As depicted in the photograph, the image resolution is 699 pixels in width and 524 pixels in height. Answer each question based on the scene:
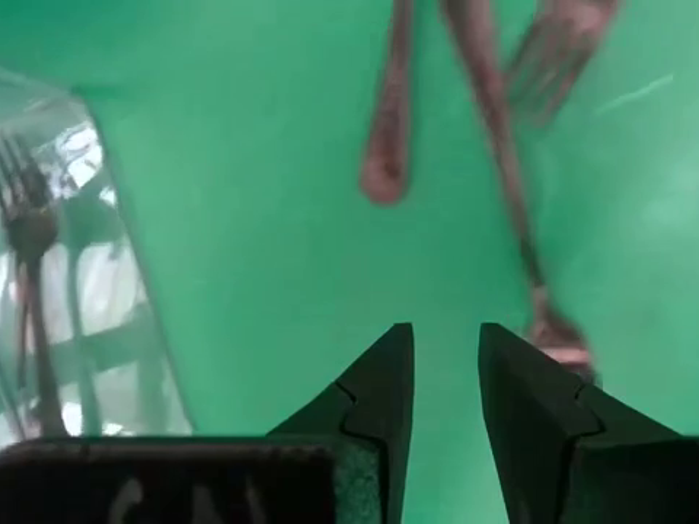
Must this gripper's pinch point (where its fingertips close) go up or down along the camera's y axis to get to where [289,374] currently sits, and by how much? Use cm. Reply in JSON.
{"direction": "down", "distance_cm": 3.7}

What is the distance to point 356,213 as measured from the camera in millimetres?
215

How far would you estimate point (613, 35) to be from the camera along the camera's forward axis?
0.554ft

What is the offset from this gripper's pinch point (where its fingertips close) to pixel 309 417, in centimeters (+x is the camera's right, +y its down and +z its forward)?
(-2.6, 0.2, -4.2)

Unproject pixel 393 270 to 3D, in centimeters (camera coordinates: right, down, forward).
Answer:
(2.0, 0.4, 21.2)

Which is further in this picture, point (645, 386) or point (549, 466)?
point (645, 386)

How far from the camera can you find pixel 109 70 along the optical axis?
25.5cm

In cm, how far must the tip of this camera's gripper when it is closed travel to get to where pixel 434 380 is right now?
11.0

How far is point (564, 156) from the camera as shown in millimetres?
181

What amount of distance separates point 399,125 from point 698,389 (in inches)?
6.34

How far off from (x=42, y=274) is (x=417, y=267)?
221 mm

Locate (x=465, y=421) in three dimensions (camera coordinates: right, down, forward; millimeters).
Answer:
(52, 71, 208)

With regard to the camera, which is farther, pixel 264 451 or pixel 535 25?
pixel 535 25

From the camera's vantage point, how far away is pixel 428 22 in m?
0.193

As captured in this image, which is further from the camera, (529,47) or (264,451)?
(529,47)

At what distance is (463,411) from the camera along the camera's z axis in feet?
0.680

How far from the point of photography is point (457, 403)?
0.682ft

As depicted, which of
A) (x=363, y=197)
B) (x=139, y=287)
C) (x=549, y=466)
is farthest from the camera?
(x=139, y=287)

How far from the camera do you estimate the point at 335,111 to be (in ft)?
0.699

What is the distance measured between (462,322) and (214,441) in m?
0.175

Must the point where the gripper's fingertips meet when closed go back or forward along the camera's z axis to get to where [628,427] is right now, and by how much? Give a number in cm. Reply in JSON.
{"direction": "back", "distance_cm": 4.9}

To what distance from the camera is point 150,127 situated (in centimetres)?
25.0

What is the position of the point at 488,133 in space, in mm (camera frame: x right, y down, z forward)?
(57, -53, 190)

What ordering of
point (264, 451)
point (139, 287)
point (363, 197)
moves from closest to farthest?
point (264, 451)
point (363, 197)
point (139, 287)

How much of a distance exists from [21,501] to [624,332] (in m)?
0.196

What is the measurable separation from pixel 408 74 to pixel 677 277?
0.444ft

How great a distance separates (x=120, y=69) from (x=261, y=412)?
19.0cm
